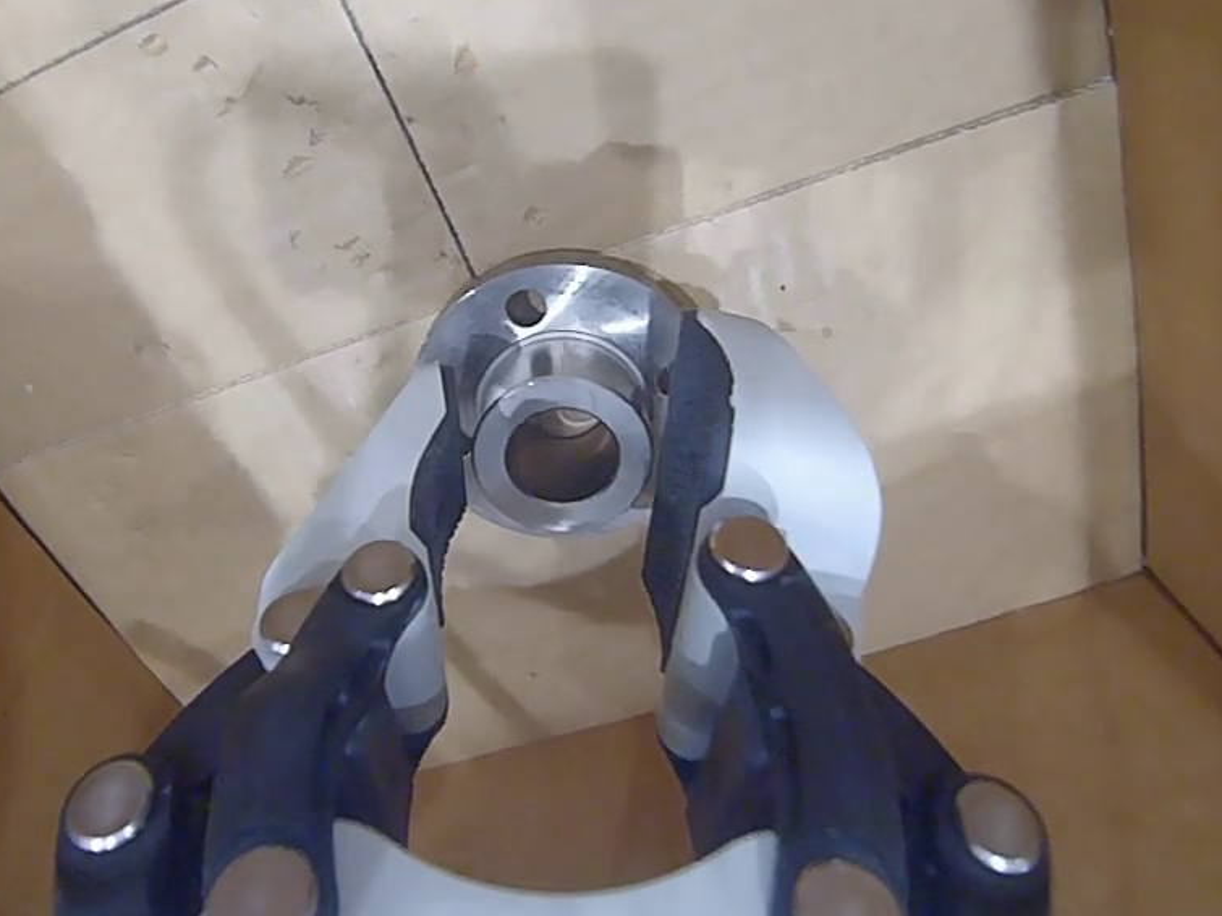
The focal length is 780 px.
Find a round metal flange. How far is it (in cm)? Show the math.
Location: (555, 348)
Opposite edges: (514, 528), (569, 257)
Span in pixels = sqrt((569 - 514)**2 + (528 - 257)**2) = 277 px
Real span ~ 4.6 cm
Distance from the camera = focal length * real span / span in pixels = 780 * 4.6 / 277 = 13.0 cm
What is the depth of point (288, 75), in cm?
12.1
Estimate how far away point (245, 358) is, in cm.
14.4
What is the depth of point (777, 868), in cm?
6.1
